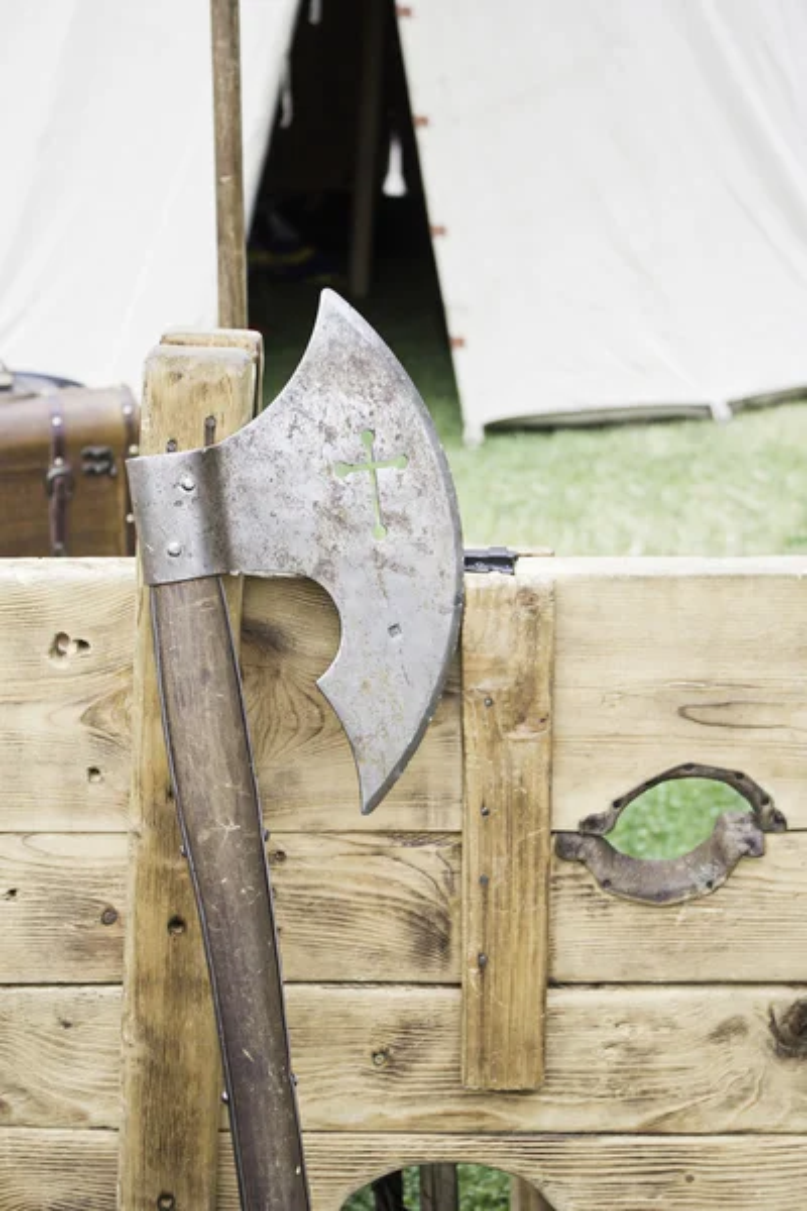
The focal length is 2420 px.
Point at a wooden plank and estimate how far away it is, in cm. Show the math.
Pixel: (507, 830)
Opposite edges: (503, 1088), (507, 576)
Size in the image = √((507 − 503)² + (1088 − 576)²) = 512 px
Physical size ≈ 37.2 cm
Depth = focal length × physical size / size in the image = 2420 × 37.2 / 512 = 175.8 cm
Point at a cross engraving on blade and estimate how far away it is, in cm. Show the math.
Pixel: (372, 473)
Opposite edges: (366, 430), (382, 537)
Size in the image = √((382 − 366)² + (537 − 430)²) = 108 px
Physical size ≈ 7.4 cm
Depth = focal length × physical size / size in the image = 2420 × 7.4 / 108 = 165.8 cm
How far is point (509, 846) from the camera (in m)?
1.761
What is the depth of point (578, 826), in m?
1.775
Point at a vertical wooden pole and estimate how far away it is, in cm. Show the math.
Pixel: (160, 866)
Opposite edges: (160, 1205), (190, 346)
Size in the image = √((190 − 160)² + (1205 − 346)²) = 860 px
Physical size ≈ 62.3 cm
Depth = focal length × physical size / size in the image = 2420 × 62.3 / 860 = 175.3 cm
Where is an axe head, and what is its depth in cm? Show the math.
Pixel: (329, 529)
Opposite edges: (321, 299), (414, 747)
Size in the image = √((414 − 321)² + (747 − 299)²) = 458 px
Physical size ≈ 31.3 cm
Depth = focal length × physical size / size in the image = 2420 × 31.3 / 458 = 165.4 cm
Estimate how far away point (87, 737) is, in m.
1.769
